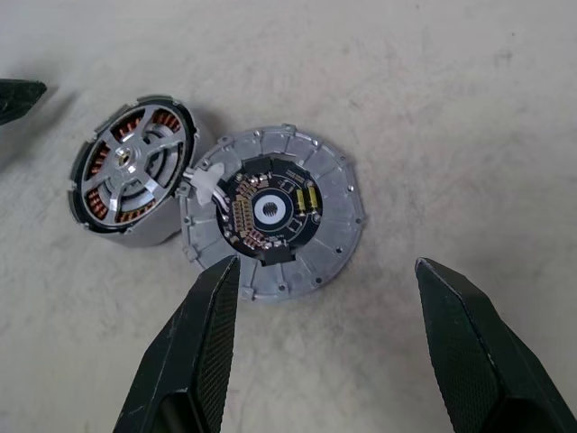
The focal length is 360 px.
[request] If you stretched a string from the silver spoked rotor at 126,162 straight to pixel 516,265, how long would it be? Don't use digits.
[reply] Twenty centimetres.
[request] Roughly how far is pixel 408,155 from pixel 490,309 in the actual scene? Don't use digits.
[reply] Twelve centimetres.
[request] Looking at this photo, what's the depth of the silver spoked rotor at 126,162? Don't use digits.
[reply] Twenty centimetres.
[request] Can you estimate how far pixel 43,191 is from pixel 353,69? Don't use digits.
[reply] Twenty-four centimetres.
[request] What is the direct line distance between pixel 288,147 and pixel 555,392? Don't use digits.
[reply] Fifteen centimetres.
[request] Estimate the distance from the camera to pixel 353,69. Don't use digits.
[reply] Twenty-two centimetres.
[request] Pixel 555,392 is how far from the camera? Don't use digits.
[reply] Six centimetres.
[request] I want to know how far pixel 490,309 is from the camera. Don't use digits.
[reply] Eight centimetres.
